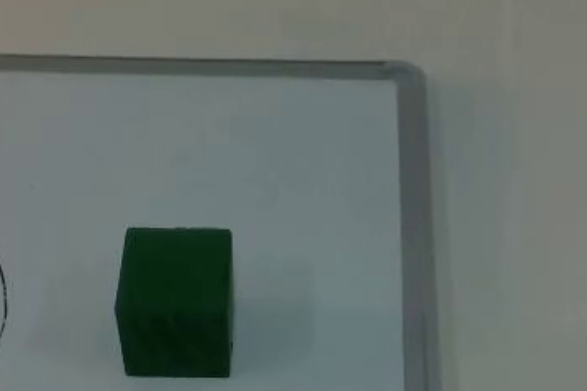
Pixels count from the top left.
Q1. Would a ruler show the green cube at column 177, row 270 as wider than 100 millimetres? Answer yes or no.
A1. No

Q2. Give me the depth of the green cube at column 177, row 270. [millimetres] Roughly is fine. Leave out the unit.
A2. 446

